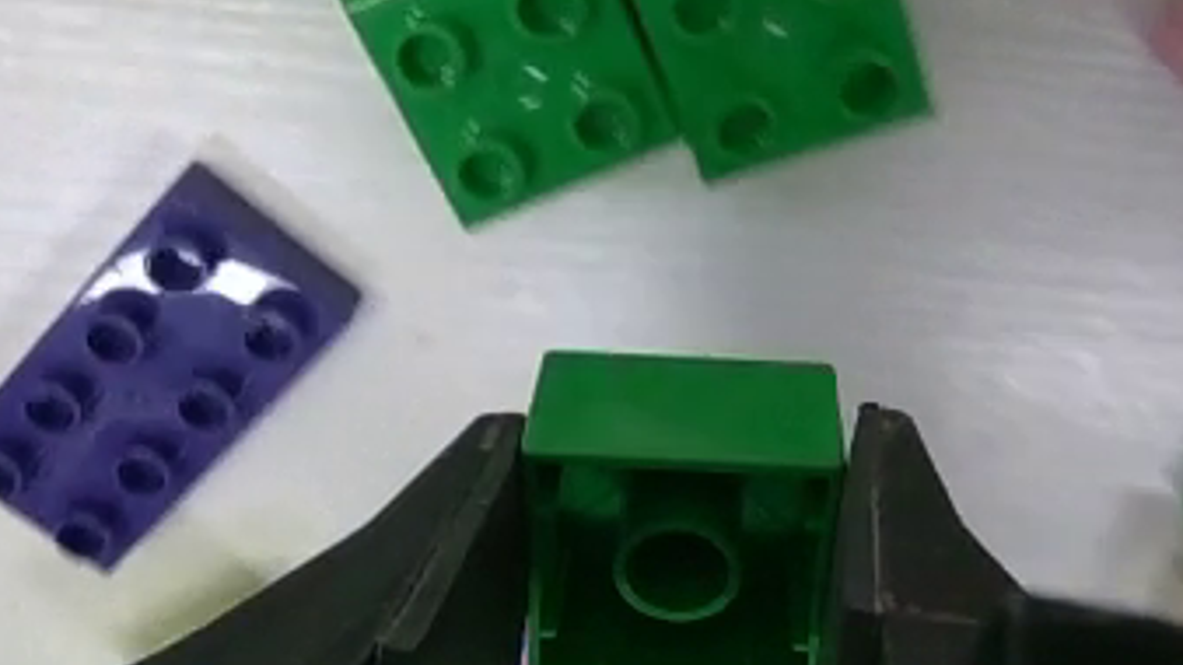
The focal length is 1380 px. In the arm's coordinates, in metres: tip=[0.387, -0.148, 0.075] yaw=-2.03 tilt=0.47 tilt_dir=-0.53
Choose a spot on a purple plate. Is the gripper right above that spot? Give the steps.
Purple plate: at (152, 365)
Going straight down, the gripper lands at: (612, 457)
Error right in the image ≈ -0.068 m
Error up in the image ≈ -0.012 m (as if seen from straight overhead; perspective puts the point's pixel above the landing spot)
Image right, in the arm's axes = (cos(yaw), sin(yaw)) = (cos(-2.03), sin(-2.03)) = (-0.443, -0.896)
Image up, in the arm's axes = (-sin(yaw), cos(yaw)) = (0.896, -0.443)
Move = error right * image right + error up * image up = -0.068 * (-0.443, -0.896) + (-0.012) * (0.896, -0.443) = (0.019, 0.066) m
Target = tip + move = (0.387, -0.148) + (0.019, 0.066) = (0.406, -0.082) m
Length of the move = sqrt(0.019^2 + 0.066^2) = 0.069 m
Lined up (within 0.02 m)? 0.069 >= 0.02, so no
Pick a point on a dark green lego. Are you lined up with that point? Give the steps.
Dark green lego: at (677, 575)
Going straight down, the gripper lands at: (612, 457)
Error right in the image ≈ 0.006 m
Error up in the image ≈ -0.006 m
Image right, in the arm's axes = (cos(yaw), sin(yaw)) = (cos(-2.03), sin(-2.03)) = (-0.443, -0.896)
Image up, in the arm's axes = (-sin(yaw), cos(yaw)) = (0.896, -0.443)
Move = error right * image right + error up * image up = 0.006 * (-0.443, -0.896) + (-0.006) * (0.896, -0.443) = (-0.008, -0.003) m
Target = tip + move = (0.387, -0.148) + (-0.008, -0.003) = (0.379, -0.151) m
Length of the move = sqrt((-0.008)^2 + (-0.003)^2) = 0.009 m
Lined up (within 0.02 m)? 0.009 < 0.02, so yes
